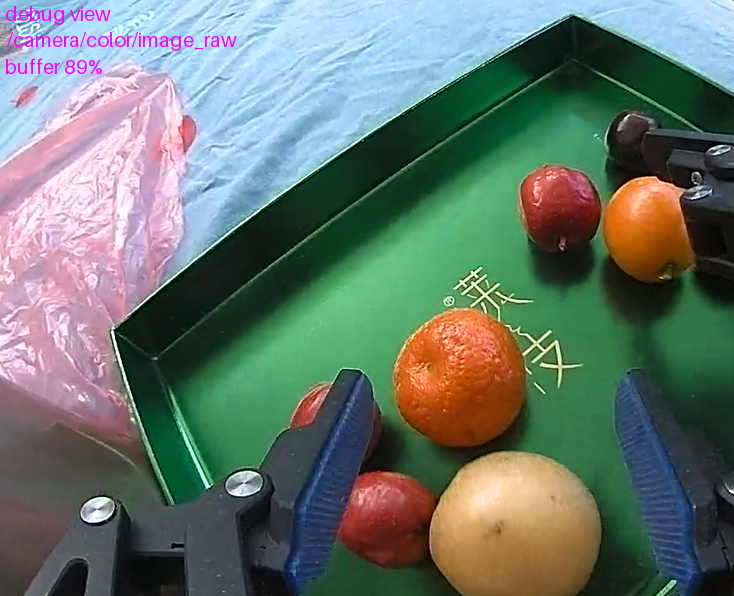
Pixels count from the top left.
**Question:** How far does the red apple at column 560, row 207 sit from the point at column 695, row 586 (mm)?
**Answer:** Best guess: 154 mm.

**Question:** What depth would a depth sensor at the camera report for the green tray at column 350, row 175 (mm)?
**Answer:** Approximately 246 mm.

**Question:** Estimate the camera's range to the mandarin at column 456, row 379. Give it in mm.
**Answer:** Around 158 mm.

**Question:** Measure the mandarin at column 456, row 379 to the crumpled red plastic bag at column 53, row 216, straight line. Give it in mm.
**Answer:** approx 334 mm

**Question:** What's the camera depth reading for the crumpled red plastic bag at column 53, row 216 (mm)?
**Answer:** Roughly 342 mm.

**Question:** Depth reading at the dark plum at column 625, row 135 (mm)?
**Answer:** Maybe 203 mm.

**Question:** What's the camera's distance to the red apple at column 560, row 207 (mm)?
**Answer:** Roughly 188 mm.

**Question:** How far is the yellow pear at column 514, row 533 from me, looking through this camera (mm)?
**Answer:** 126 mm, roughly.

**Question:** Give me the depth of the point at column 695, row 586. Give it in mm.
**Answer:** Close to 59 mm.

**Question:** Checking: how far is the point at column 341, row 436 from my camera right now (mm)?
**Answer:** 108 mm from the camera.

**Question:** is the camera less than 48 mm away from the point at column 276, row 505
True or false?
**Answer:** false

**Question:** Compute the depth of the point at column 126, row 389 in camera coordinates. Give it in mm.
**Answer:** The point at column 126, row 389 sits about 208 mm away.

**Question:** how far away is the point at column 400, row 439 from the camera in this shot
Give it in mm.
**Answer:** Depth: 191 mm.

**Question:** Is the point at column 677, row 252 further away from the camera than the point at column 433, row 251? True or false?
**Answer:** false

